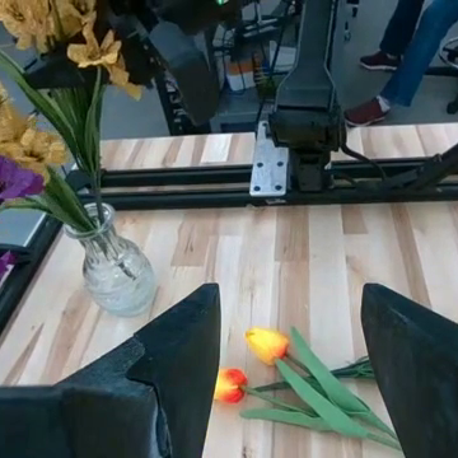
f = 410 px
### How far is the purple blossom seen at (x=15, y=182) displaced sideways from the gripper fingers? Measure in metres. Reply in plain English.
About 0.128 meters to the left.

### how far forward along the approach axis is the purple blossom seen at (x=15, y=182) relative to the finger tips
Measure in metres. Reply in plain English.
Something like 0.102 meters.

